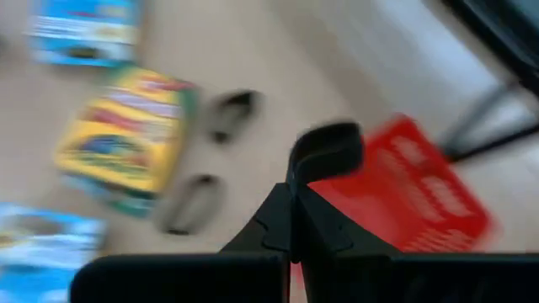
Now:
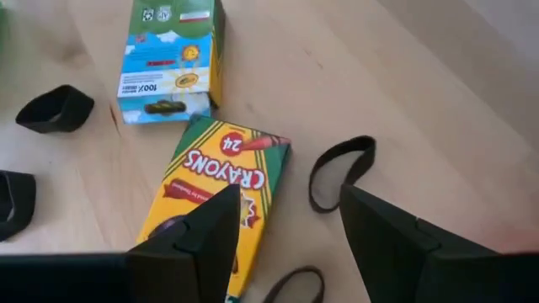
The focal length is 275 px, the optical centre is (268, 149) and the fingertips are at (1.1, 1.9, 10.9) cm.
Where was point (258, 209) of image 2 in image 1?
[177, 132]
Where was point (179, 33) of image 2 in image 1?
out of view
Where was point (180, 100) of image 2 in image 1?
[100, 47]
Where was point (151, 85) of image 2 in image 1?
[71, 31]
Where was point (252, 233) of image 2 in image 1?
[169, 148]
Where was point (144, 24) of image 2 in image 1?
out of view
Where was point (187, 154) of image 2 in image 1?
[110, 89]
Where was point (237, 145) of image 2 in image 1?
[157, 86]
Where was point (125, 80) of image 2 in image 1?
[46, 22]
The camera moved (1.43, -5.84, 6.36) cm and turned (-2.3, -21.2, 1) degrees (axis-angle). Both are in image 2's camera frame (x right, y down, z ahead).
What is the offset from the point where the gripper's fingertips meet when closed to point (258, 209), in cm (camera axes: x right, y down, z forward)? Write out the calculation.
Same point in image 1: (177, 132)
Lens distortion: small
Without the rotation = (177, 132) rotated by (2.3, 21.2, -1) degrees = (281, 123)
Disparity in y = 123 - 209 = -86 px
Pixels from centre = 123 - 149 = -26 px
Depth = (focal length * move down - pixels from centre * move ahead) / disparity = (275 * (-5.84) - (-26) * 6.36) / (-86) = (-1606 - (-165.36)) / (-86) = -1440.64 / (-86) = 16.8 cm
Right of the camera = (x - centre x) * depth / focal length = (258 - 268) * 16.8 / 275 = -0.6 cm
Down from the camera = (y - centre y) * depth / focal length = (209 - 149) * 16.8 / 275 = 3.7 cm
Offset = (right, down, depth) - fingertips = (-0.6, 3.7, 16.8) - (1.1, 1.9, 10.9) = (-1.7, 1.8, 5.9) cm
Between the fingers? no
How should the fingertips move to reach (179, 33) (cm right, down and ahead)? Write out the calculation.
Same point in image 1: out of view, so can't triangulate
Depth ~ 20.9 cm
Right of the camera = (x - centre x) * depth / focal length = (179 - 268) * 20.9 / 275 = -6.8 cm
Down from the camera = (y - centre y) * depth / focal length = (33 - 149) * 20.9 / 275 = -8.8 cm
Offset = (right, down, depth) - fingertips = (-6.8, -8.8, 20.9) - (1.1, 1.9, 10.9) = (-7.9, -10.7, 10.0) cm
Between the fingers? no
